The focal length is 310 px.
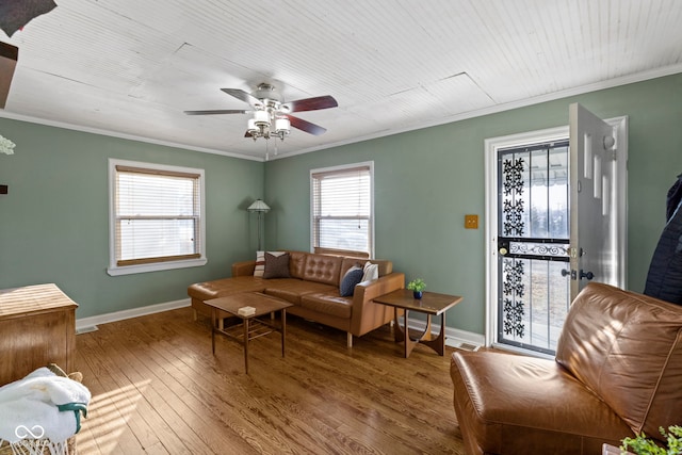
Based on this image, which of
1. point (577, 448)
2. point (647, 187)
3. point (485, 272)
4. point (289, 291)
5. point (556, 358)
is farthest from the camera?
point (289, 291)

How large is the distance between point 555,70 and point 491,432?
2.61 meters

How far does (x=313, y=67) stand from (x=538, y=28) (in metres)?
1.51

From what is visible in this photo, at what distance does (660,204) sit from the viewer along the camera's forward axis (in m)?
2.42

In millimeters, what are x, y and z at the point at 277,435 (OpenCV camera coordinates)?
(-410, 1345, 2016)

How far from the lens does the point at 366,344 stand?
343 centimetres

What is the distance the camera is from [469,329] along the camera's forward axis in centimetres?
349

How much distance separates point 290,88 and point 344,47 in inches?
30.6

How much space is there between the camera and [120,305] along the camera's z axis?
423 cm

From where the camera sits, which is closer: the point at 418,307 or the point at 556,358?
the point at 556,358

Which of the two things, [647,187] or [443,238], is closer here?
[647,187]

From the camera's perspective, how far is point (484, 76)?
100 inches

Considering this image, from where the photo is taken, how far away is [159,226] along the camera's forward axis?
4.60m

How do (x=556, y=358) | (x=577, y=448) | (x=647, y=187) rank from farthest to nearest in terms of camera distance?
(x=647, y=187)
(x=556, y=358)
(x=577, y=448)

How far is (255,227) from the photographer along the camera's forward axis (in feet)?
19.0

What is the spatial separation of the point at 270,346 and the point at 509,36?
339cm

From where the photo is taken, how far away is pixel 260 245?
5895 millimetres

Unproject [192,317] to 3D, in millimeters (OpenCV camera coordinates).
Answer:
(-2090, 1259, 4379)

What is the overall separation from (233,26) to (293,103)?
61cm

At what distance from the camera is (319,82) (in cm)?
265

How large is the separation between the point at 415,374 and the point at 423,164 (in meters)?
2.32

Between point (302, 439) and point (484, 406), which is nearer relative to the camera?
point (484, 406)

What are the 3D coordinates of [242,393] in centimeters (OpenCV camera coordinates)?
(-78, 132, 247)
